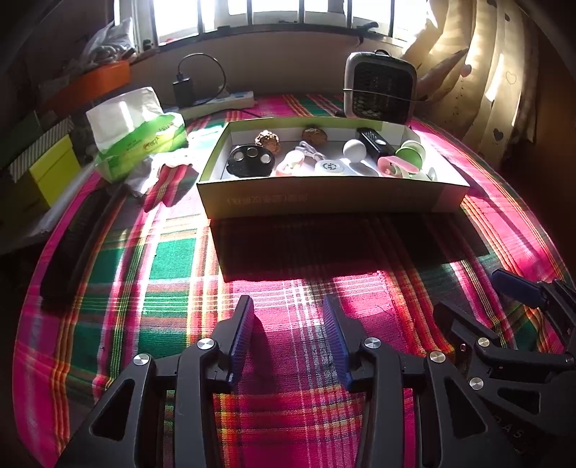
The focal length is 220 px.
> How far apart are point (417, 260) and point (467, 180) in real space, point to point (inches)?
8.0 inches
> What's the depth to point (267, 397) (inches)?
3.7 inches
> Of point (451, 331) and point (251, 69), is the latter farther from the camera?
yes
> Say the depth of point (405, 337). (Unit: inches)
4.3 inches
